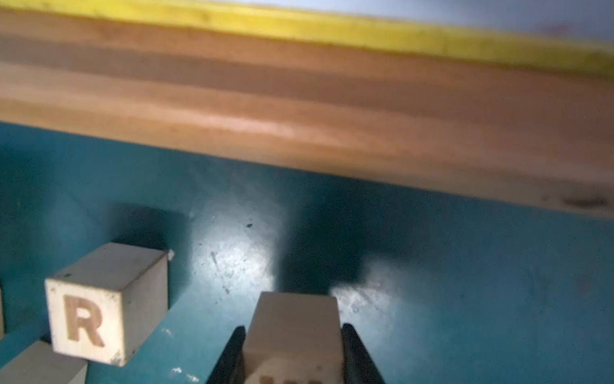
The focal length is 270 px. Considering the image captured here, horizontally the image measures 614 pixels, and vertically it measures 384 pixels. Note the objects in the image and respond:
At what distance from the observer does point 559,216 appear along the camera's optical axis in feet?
0.355

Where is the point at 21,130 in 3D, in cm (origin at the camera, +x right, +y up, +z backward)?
(-12.8, 2.6, -11.1)

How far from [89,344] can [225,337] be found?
5.4 cm

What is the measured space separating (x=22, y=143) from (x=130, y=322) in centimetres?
9.2

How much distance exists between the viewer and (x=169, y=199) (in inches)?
4.49

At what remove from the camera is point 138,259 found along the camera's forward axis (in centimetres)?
10.8

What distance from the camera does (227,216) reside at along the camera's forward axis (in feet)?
0.374

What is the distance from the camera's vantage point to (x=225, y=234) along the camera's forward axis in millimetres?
116

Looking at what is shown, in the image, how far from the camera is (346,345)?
84 millimetres

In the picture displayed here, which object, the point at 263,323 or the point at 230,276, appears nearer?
the point at 263,323

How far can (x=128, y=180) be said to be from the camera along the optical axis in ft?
0.372

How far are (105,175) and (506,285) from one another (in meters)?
0.173

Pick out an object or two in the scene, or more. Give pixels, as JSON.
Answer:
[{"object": "wooden stand", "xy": [277, 101]}]

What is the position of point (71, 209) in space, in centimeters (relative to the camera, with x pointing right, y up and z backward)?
(-11.0, -0.8, -11.7)

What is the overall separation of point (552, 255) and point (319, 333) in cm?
9.5

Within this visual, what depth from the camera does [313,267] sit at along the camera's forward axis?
0.382 feet
